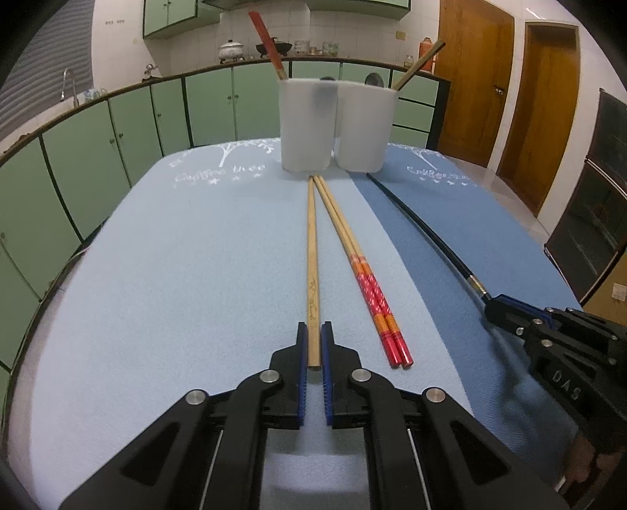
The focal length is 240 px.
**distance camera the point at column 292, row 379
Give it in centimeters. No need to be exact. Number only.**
8

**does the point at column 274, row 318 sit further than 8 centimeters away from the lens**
yes

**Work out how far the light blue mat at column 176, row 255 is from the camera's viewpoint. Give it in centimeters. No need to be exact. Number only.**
18

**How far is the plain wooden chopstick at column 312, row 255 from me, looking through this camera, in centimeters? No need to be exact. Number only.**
18

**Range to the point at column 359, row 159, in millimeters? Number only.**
296

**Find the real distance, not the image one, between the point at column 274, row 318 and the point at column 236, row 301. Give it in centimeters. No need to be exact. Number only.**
3

